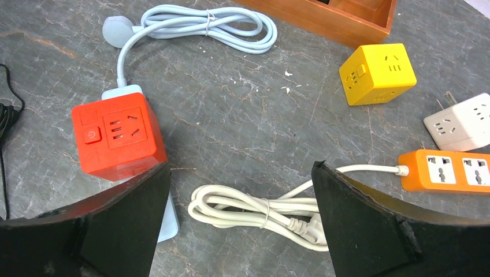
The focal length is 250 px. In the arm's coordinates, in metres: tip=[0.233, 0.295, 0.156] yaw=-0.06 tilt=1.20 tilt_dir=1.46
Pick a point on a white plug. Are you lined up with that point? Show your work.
White plug: at (458, 125)
Spot straight below the gripper: (227, 188)
Offset right in the picture ≈ 0.283 m
Offset up in the picture ≈ 0.081 m
Picture right, in the arm's axes = (cos(yaw), sin(yaw)) = (cos(-0.06), sin(-0.06)) = (0.998, -0.060)
Picture up, in the arm's axes = (-sin(yaw), cos(yaw)) = (0.060, 0.998)
Move = offset right × picture right + offset up × picture up = 0.283 × (0.998, -0.060) + 0.081 × (0.060, 0.998) = (0.287, 0.064) m
New position = tip + move = (0.233, 0.295) + (0.287, 0.064) = (0.520, 0.359) m
Length of the move = √(0.287² + 0.064²) = 0.294 m
Lined up (within 0.02 m)? 0.294 ≥ 0.02, so no
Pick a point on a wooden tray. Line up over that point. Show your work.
Wooden tray: at (352, 21)
Spot straight below the gripper: (227, 188)
Offset right in the picture ≈ 0.160 m
Offset up in the picture ≈ 0.221 m
Picture right, in the arm's axes = (cos(yaw), sin(yaw)) = (cos(-0.06), sin(-0.06)) = (0.998, -0.060)
Picture up, in the arm's axes = (-sin(yaw), cos(yaw)) = (0.060, 0.998)
Move = offset right × picture right + offset up × picture up = 0.160 × (0.998, -0.060) + 0.221 × (0.060, 0.998) = (0.173, 0.211) m
New position = tip + move = (0.233, 0.295) + (0.173, 0.211) = (0.406, 0.506) m
Length of the move = √(0.173² + 0.211²) = 0.273 m
Lined up to begin with (within 0.02 m)? 0.273 ≥ 0.02, so no
